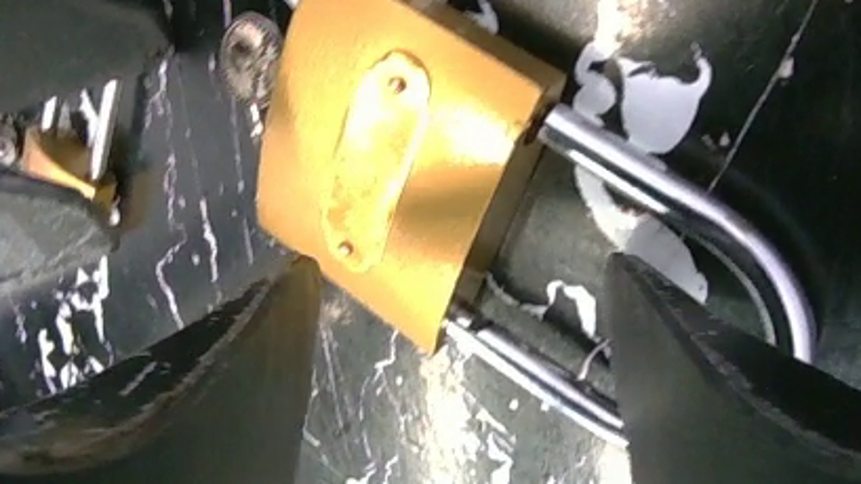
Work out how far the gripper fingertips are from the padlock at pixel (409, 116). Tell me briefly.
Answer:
Distance is 2.9 centimeters.
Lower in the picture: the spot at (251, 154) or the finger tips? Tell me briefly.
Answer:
The finger tips are lower in the picture.
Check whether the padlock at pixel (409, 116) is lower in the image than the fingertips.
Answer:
No.
